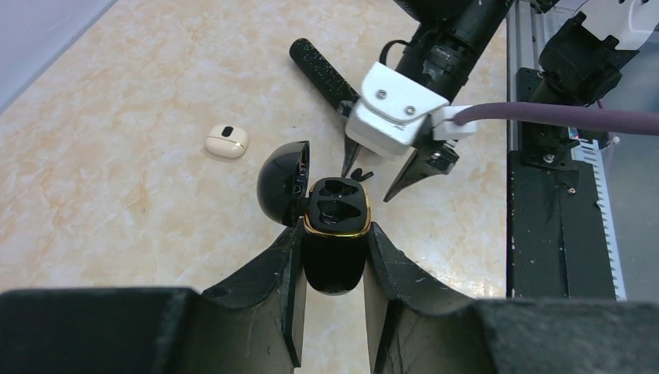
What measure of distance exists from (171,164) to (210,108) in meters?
0.104

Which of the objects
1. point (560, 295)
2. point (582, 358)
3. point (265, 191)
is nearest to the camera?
point (582, 358)

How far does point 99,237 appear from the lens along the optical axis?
1.290ft

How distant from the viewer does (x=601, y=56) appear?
37.0 centimetres

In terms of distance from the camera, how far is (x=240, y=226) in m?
0.407

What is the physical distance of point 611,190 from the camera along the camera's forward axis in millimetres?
451

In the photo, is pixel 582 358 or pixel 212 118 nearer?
pixel 582 358

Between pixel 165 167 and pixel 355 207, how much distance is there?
394mm

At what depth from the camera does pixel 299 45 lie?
52.2 centimetres

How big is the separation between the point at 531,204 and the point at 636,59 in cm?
41.2

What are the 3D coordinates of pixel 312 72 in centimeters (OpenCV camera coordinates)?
(-2.5, -17.0, 50.4)

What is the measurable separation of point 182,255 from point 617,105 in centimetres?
68.5

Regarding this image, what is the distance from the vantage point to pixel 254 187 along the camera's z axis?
43.5 centimetres

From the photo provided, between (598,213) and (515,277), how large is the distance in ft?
0.512

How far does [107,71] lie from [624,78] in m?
0.856

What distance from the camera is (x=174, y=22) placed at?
593 millimetres

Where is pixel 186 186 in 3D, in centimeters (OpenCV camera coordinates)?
(-18.2, -0.1, 43.2)

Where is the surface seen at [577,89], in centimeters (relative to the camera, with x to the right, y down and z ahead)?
(30.3, -11.8, 40.3)

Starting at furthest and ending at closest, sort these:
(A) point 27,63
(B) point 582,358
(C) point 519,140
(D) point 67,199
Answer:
(A) point 27,63 > (C) point 519,140 > (D) point 67,199 > (B) point 582,358

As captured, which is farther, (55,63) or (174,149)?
(55,63)

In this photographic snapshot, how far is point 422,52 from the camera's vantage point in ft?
0.864

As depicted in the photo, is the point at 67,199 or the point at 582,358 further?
the point at 67,199

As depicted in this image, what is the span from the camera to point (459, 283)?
384mm
